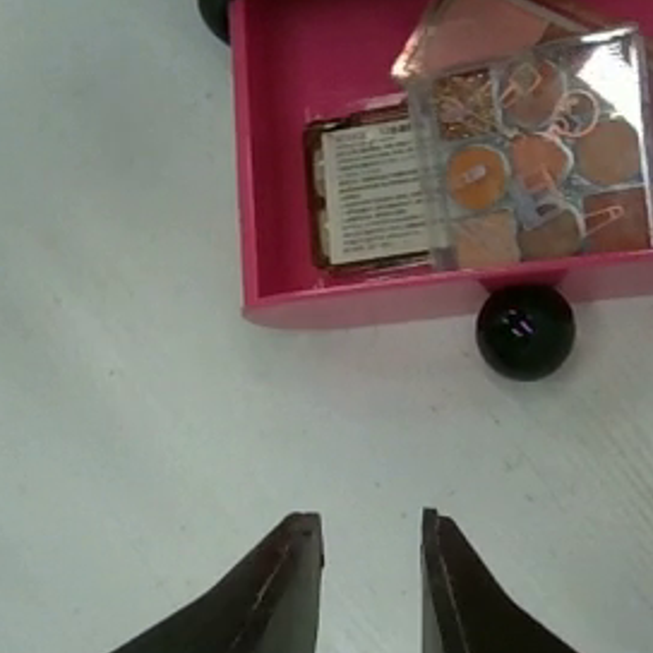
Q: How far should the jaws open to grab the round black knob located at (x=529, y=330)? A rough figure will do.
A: I'd put it at 0.03 m.
